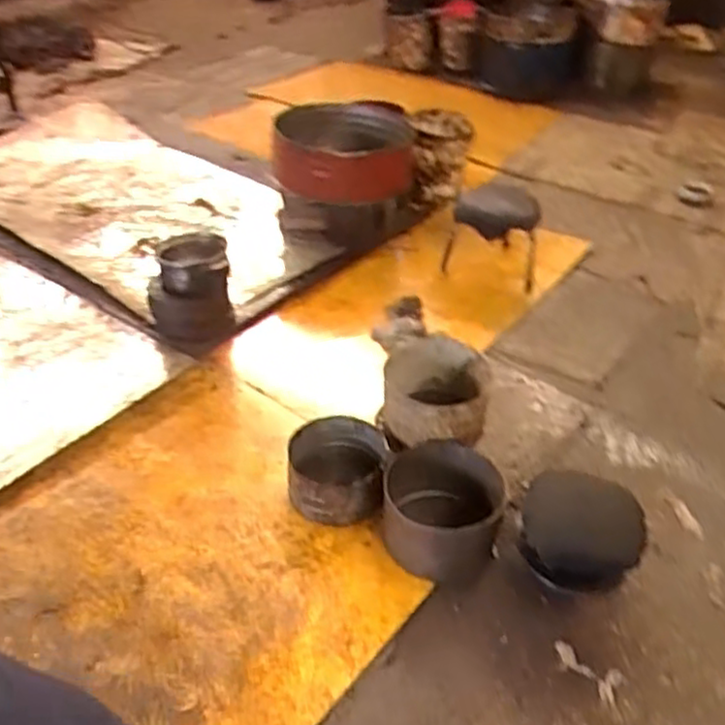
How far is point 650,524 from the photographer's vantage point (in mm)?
1786

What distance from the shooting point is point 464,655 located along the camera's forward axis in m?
1.47

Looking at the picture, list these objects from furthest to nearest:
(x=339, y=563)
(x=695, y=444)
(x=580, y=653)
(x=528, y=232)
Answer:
(x=528, y=232) → (x=695, y=444) → (x=339, y=563) → (x=580, y=653)

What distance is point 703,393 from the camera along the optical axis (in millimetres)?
2074

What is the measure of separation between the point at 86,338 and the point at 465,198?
1394mm

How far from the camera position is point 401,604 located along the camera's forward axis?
1573 millimetres

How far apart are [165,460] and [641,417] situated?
1.31 m

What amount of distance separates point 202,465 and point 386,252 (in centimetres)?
111.8

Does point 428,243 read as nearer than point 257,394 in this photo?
No

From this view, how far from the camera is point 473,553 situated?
5.037ft

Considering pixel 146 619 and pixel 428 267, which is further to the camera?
pixel 428 267

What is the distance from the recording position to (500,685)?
1.42m

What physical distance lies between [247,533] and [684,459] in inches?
44.35

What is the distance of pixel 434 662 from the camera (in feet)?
4.81

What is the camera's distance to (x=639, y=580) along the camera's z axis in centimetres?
163.8

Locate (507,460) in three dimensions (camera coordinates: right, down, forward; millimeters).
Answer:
(381, 259, 1905)

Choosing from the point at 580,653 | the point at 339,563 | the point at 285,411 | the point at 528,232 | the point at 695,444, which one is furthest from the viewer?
the point at 528,232

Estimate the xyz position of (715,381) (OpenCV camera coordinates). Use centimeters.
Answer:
(103.1, 5.5, 211.4)

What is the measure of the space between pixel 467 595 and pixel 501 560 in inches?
5.56

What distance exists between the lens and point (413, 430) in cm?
175.8

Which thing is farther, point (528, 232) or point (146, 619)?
point (528, 232)

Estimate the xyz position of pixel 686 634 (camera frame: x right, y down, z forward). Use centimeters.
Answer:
(68.9, 57.8, 153.8)

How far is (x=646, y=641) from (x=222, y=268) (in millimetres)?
1533
